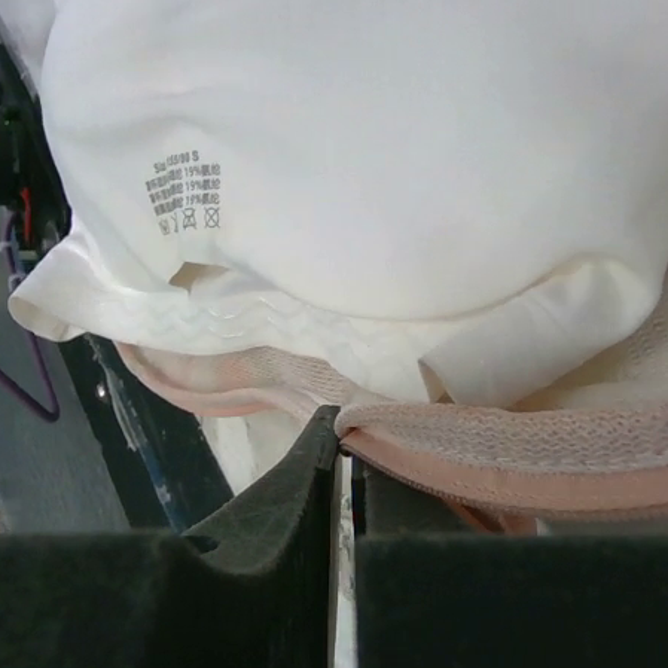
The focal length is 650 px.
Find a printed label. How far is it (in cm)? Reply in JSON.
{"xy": [182, 188], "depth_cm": 16.0}
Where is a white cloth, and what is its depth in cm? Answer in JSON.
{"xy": [380, 161], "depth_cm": 12.3}
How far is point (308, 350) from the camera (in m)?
0.155
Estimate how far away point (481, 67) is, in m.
0.109
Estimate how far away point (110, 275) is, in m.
0.194
